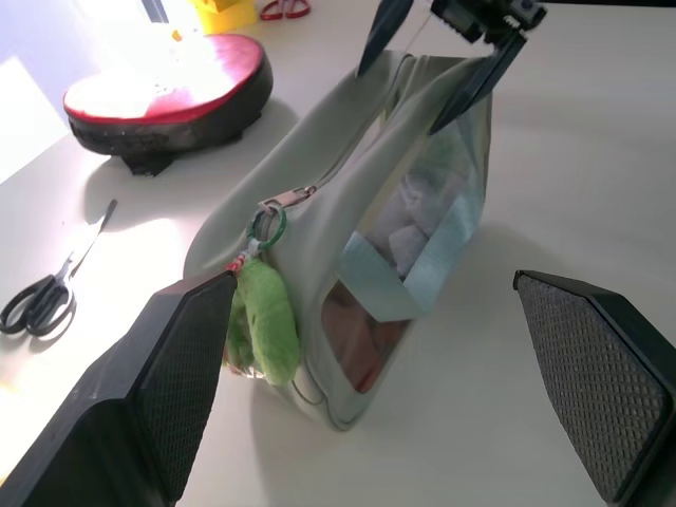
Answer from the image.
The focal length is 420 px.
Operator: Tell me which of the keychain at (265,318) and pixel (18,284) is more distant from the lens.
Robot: Farther: pixel (18,284)
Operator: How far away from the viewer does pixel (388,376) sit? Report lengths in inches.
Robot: I'd estimate 11.3 inches.
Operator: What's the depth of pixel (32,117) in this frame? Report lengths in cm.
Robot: Around 73.3 centimeters.
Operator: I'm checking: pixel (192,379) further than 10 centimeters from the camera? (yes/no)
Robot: No.
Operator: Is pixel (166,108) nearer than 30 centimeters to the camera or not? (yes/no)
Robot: No.
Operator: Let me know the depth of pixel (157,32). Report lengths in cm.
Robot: Close to 85.3 centimeters.
